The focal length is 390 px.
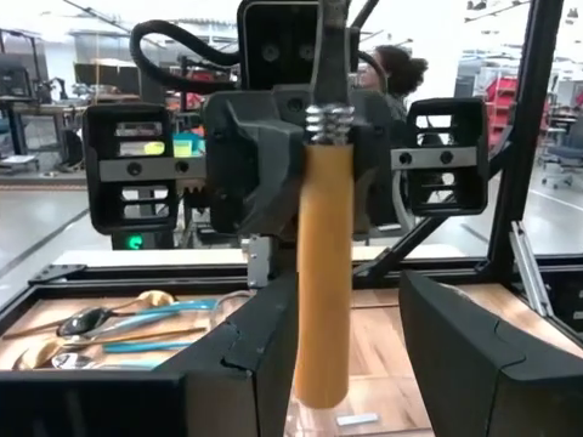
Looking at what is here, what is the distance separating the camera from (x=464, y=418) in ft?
0.225

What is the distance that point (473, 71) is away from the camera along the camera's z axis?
188.66 inches

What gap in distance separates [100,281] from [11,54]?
5.309 metres

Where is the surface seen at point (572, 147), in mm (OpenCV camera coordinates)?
(3696, -936, 4903)

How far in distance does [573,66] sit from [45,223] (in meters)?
6.121

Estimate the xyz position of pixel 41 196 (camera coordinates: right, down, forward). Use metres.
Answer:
(-2.601, -0.234, 4.258)

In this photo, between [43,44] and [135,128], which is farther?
[43,44]

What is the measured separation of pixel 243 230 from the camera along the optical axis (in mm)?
160

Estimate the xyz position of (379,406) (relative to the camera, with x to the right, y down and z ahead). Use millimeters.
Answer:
(89, 189, 389)

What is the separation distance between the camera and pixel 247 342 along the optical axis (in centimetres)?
6.6

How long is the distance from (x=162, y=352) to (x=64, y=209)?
12.826 ft

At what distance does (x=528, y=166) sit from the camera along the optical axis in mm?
587

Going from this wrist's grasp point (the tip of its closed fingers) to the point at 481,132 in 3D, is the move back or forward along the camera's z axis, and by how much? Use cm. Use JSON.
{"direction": "forward", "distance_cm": 7.7}

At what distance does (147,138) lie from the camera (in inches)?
7.48

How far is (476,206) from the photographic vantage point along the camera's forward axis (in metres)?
0.195

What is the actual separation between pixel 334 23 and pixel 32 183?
5.480m

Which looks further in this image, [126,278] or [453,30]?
[453,30]

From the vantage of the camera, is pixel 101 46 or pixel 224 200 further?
pixel 101 46

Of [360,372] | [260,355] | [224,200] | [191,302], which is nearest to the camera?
[260,355]

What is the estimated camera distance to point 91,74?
489.0 centimetres

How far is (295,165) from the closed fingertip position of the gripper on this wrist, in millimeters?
38

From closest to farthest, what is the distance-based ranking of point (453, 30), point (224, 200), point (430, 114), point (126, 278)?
point (224, 200) < point (430, 114) < point (126, 278) < point (453, 30)

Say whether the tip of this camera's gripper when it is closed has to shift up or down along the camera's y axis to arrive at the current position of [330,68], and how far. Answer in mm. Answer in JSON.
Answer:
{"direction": "up", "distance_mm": 63}

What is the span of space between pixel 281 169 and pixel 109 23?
219.42 inches

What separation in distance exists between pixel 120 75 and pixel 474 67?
436.6 centimetres

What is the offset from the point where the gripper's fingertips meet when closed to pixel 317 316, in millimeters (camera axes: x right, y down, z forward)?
(-9, 10, 11)

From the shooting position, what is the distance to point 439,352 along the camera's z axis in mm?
78
